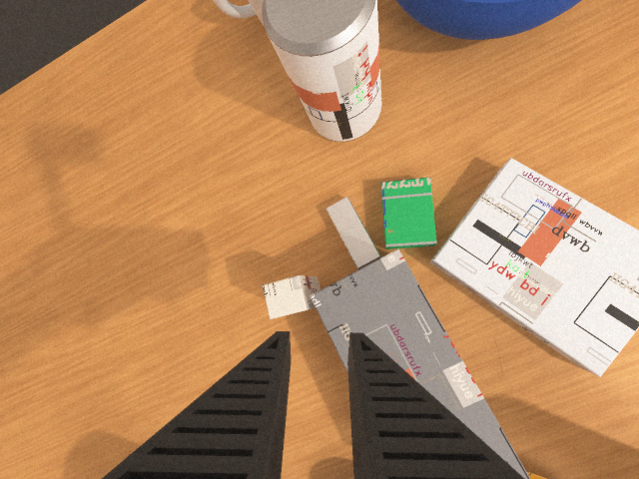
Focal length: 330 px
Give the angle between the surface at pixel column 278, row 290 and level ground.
0°
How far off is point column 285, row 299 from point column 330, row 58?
15.2 centimetres
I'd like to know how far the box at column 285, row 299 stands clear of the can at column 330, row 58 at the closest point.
12.1 centimetres
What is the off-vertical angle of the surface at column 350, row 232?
90°
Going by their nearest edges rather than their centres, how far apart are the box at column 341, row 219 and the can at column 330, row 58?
5.2 centimetres
